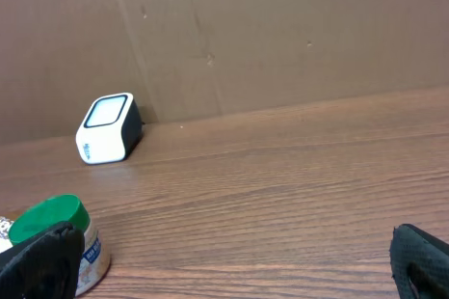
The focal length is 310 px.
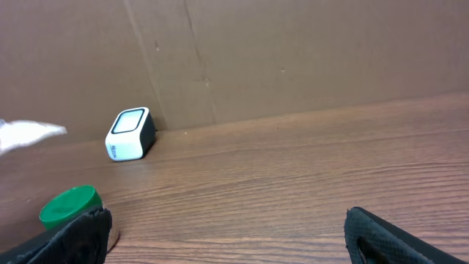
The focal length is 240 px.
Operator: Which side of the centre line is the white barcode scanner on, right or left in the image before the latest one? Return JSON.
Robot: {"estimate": "left"}
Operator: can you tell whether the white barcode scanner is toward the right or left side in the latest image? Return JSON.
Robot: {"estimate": "left"}
